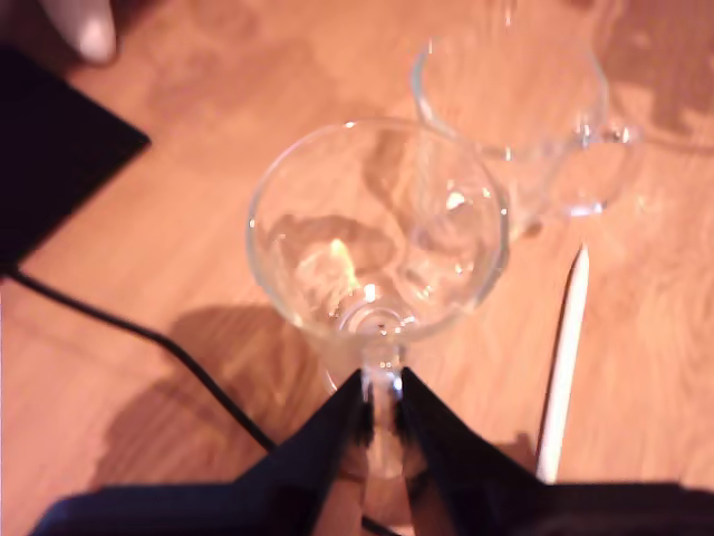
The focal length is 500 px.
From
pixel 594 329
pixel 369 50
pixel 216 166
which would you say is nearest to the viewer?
pixel 594 329

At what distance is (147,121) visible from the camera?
12.33 inches

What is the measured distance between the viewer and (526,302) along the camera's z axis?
10.11 inches

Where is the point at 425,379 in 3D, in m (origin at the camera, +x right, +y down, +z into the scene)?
(0.027, 0.048, 0.241)

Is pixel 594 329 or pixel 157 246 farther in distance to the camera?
pixel 157 246

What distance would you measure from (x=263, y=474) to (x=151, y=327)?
0.196 meters

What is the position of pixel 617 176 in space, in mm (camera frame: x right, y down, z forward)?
(141, -58, 289)

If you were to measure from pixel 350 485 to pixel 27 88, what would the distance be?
34.4 centimetres

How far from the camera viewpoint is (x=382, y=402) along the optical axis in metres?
0.112

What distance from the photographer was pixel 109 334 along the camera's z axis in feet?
0.830

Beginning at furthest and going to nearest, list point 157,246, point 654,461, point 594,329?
point 157,246 → point 594,329 → point 654,461

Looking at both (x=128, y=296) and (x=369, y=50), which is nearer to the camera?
(x=128, y=296)

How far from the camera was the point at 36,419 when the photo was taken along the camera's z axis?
0.235m

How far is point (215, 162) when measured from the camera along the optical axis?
299 mm

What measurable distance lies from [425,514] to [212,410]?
0.165 m

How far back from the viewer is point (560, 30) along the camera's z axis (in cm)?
34.1

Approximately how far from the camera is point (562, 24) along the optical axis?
13.53 inches

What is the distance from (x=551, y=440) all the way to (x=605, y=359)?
4.9 cm

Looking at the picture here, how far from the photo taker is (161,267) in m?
0.269

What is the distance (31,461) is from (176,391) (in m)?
0.068

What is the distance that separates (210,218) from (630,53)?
0.287 meters

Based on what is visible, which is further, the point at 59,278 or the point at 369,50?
the point at 369,50

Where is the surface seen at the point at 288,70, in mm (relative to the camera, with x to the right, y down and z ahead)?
(-53, -135, 330)
